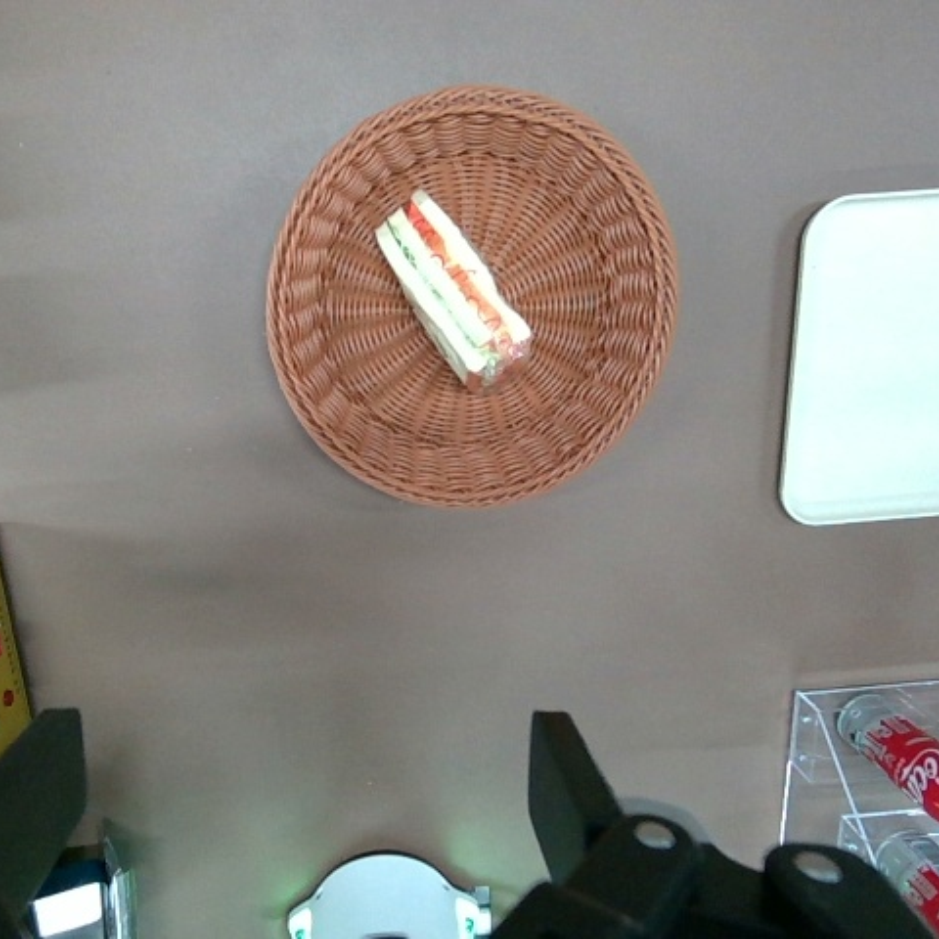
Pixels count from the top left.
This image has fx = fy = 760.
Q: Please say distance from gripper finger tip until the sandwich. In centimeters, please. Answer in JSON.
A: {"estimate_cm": 38.0}
